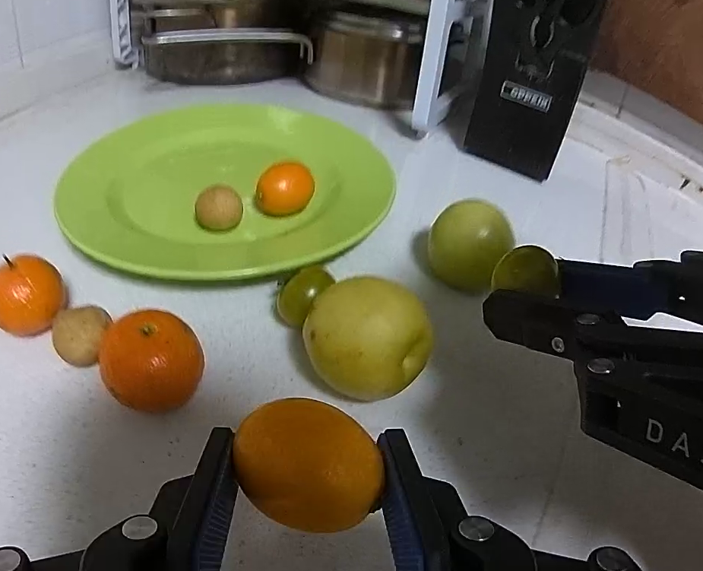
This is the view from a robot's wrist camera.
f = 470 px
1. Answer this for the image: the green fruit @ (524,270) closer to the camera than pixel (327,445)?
Nope
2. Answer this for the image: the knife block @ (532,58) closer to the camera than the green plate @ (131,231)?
Nope
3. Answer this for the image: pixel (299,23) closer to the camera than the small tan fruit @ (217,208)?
Nope
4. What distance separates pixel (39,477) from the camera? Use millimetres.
About 141 millimetres
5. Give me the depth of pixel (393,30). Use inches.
About 15.2 inches
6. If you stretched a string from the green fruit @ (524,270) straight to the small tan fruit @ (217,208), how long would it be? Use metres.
About 0.162 metres
